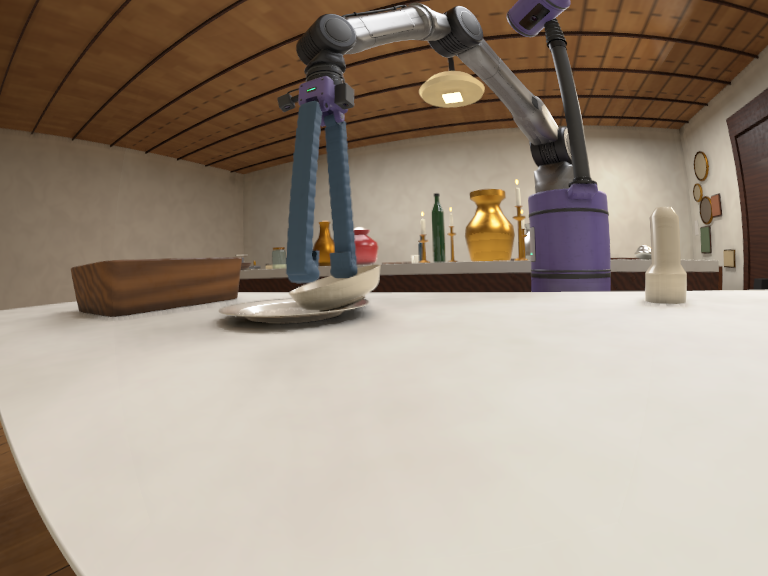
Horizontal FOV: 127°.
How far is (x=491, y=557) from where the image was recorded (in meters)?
0.08

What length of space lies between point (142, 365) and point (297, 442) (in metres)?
0.23

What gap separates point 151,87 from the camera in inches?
123.71

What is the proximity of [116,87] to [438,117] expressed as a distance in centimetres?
480.2

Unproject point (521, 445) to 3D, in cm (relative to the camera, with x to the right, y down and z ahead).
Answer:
(6.7, 7.6, 14.7)

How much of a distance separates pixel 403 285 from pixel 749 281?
4.61 meters

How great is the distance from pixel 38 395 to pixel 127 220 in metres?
6.61

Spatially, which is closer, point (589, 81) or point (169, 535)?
point (169, 535)

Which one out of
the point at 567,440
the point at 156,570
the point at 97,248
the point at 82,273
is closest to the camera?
the point at 156,570

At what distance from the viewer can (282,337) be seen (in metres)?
0.43

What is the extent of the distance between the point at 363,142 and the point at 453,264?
17.530 ft

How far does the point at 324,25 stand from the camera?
0.46 meters

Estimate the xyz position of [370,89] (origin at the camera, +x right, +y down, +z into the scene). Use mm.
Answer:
(-183, -2686, 4152)

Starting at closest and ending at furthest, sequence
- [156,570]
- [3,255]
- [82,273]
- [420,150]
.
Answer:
[156,570], [82,273], [3,255], [420,150]

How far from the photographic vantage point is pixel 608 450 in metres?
0.13

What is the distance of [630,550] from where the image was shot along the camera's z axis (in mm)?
65

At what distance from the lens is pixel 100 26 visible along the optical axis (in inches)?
69.34

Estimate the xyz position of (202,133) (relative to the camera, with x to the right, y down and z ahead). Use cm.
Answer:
(-310.0, -263.9, 494.0)

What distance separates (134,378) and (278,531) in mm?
236

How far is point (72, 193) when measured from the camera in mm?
3868

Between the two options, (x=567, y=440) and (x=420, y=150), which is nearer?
(x=567, y=440)

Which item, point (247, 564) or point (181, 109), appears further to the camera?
point (181, 109)

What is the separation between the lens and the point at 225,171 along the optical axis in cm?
722.1
